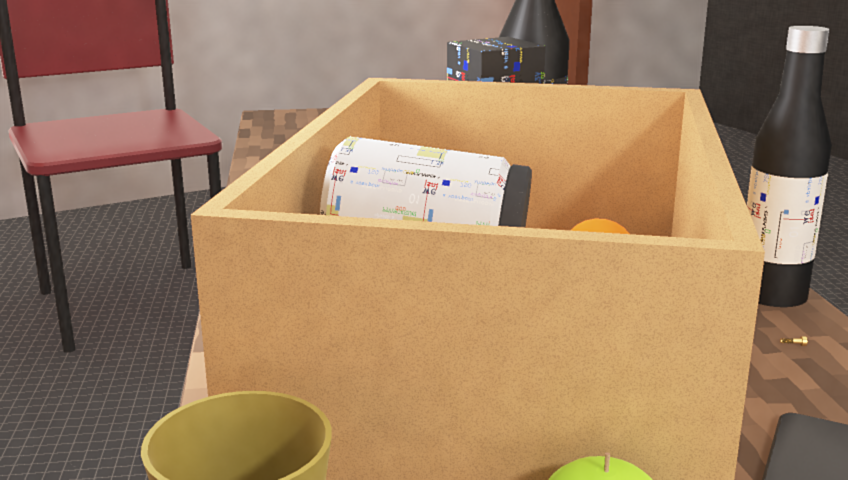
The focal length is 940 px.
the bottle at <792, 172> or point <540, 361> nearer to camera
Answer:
point <540, 361>
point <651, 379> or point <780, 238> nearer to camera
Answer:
point <651, 379>
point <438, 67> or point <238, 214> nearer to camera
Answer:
point <238, 214>
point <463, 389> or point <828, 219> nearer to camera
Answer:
point <463, 389>
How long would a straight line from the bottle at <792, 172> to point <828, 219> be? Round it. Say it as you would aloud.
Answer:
two hundred fifty-two centimetres
